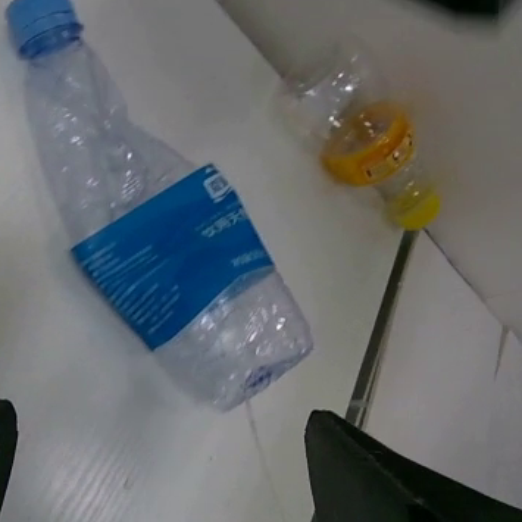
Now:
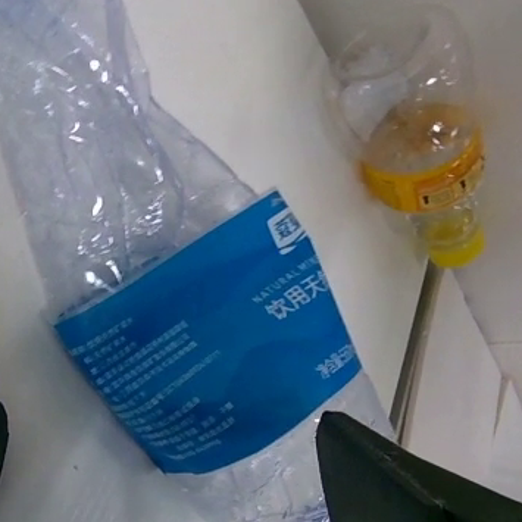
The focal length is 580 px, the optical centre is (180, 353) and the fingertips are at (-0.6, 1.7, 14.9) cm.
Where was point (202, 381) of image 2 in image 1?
[160, 274]
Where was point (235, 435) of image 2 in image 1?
[181, 305]
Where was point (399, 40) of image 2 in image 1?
[323, 59]
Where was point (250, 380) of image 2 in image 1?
[190, 270]
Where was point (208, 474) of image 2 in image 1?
[171, 339]
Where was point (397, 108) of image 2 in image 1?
[338, 110]
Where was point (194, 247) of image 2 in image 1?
[154, 200]
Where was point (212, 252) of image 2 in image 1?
[166, 202]
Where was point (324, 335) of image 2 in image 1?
[239, 244]
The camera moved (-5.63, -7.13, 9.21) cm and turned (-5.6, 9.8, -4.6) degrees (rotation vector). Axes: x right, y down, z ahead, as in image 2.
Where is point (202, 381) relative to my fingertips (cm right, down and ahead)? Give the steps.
Match in image 1: (160, 274)
Lens distortion: small
Without the rotation = (160, 274) rotated by (5.6, -9.8, 4.6) degrees = (67, 208)
Disparity in y = 208 - 381 = -173 px
Pixels from centre = 208 - 353 = -145 px
Depth = (focal length * move down - pixels from centre * move ahead) / disparity = (580 * (-7.13) - (-145) * 9.21) / (-173) = (-4135.4 - (-1335.45)) / (-173) = -2799.95 / (-173) = 16.2 cm
Right of the camera = (x - centre x) * depth / focal length = (202 - 180) * 16.2 / 580 = 0.6 cm
Down from the camera = (y - centre y) * depth / focal length = (381 - 353) * 16.2 / 580 = 0.8 cm
From the fingertips = (right, down, depth) - fingertips = (0.6, 0.8, 16.2) - (-0.6, 1.7, 14.9) = (1.2, -0.9, 1.3) cm
Would closing now pinch that exact spot? maybe
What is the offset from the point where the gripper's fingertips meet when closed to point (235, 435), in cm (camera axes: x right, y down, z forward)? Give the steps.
Match in image 1: (181, 305)
Lens distortion: small
Without the rotation = (181, 305) rotated by (5.6, -9.8, 4.6) degrees = (87, 242)
Disparity in y = 242 - 435 = -193 px
Pixels from centre = 242 - 353 = -111 px
Depth = (focal length * move down - pixels from centre * move ahead) / disparity = (580 * (-7.13) - (-111) * 9.21) / (-193) = (-4135.4 - (-1022.31)) / (-193) = -3113.09 / (-193) = 16.1 cm
Right of the camera = (x - centre x) * depth / focal length = (235 - 180) * 16.1 / 580 = 1.5 cm
Down from the camera = (y - centre y) * depth / focal length = (435 - 353) * 16.1 / 580 = 2.3 cm
From the fingertips = (right, down, depth) - fingertips = (1.5, 2.3, 16.1) - (-0.6, 1.7, 14.9) = (2.1, 0.6, 1.2) cm
Would closing now pinch that exact spot? maybe
